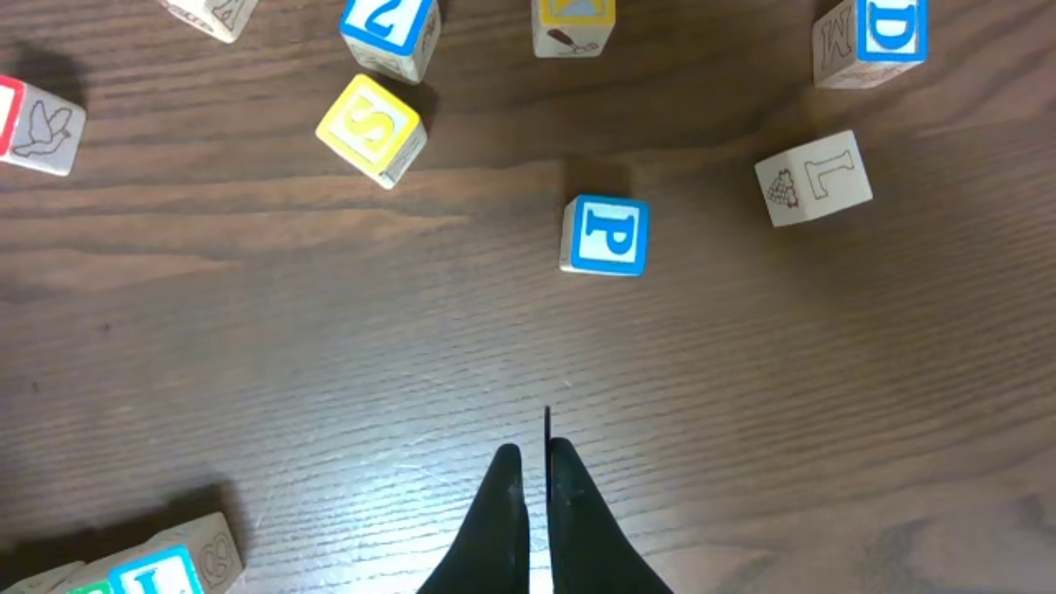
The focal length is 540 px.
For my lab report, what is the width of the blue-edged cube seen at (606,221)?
approximately 3.4 centimeters
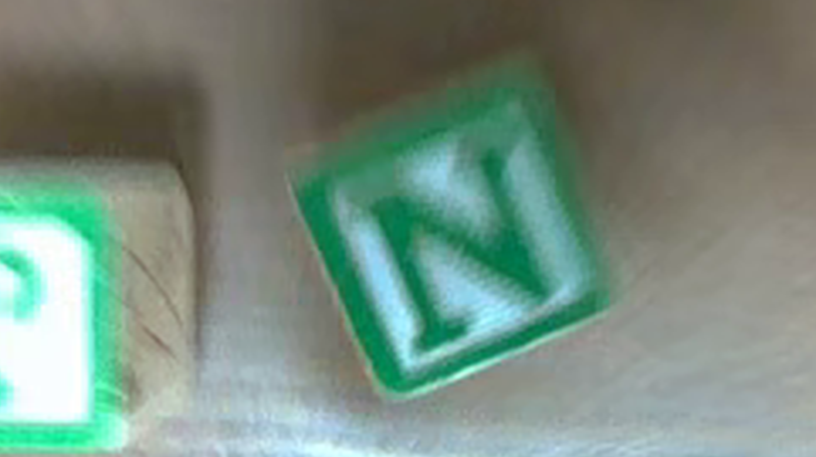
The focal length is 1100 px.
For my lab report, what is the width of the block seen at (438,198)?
approximately 2.9 centimeters
